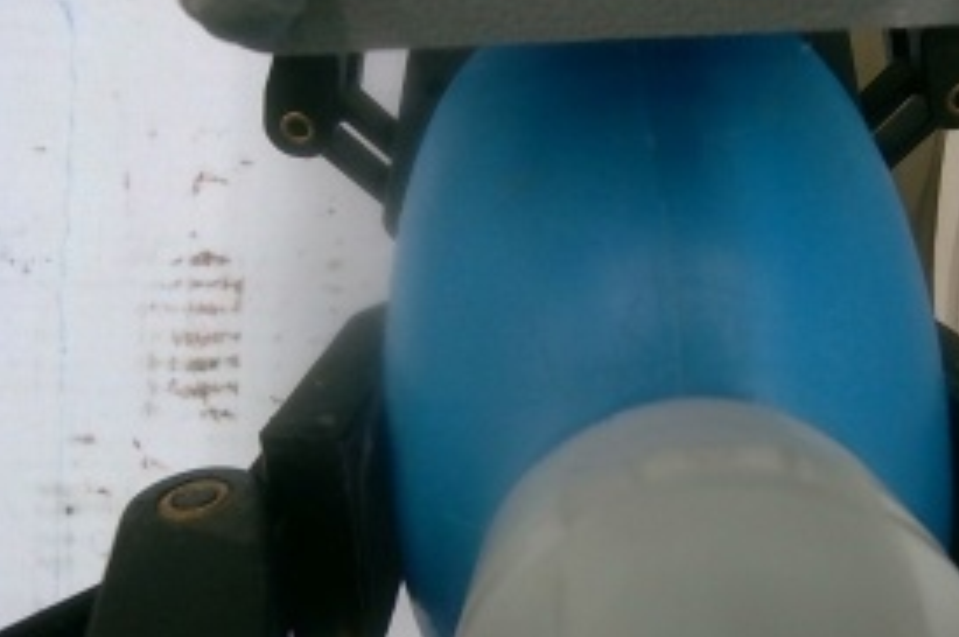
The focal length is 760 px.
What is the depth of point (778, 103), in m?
0.074
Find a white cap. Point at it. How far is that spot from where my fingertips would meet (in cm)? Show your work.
Where the fingertips would meet: at (628, 352), depth ≈ 11.4 cm
White cap: at (715, 579), depth ≈ 5.1 cm
Forward = object depth − fingertip depth = 5.1 − 11.4 = -6.3 cm
Right of the fingertips ≈ 0.1 cm
Down from the fingertips ≈ 1.1 cm
Straight-line distance = √(forward² + right² + down²) = √((-6.3)² + 0.1² + 1.1²) = 6.4 cm
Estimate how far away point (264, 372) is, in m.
0.326
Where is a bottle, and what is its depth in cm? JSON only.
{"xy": [663, 316], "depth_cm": 6.7}
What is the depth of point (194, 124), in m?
0.321
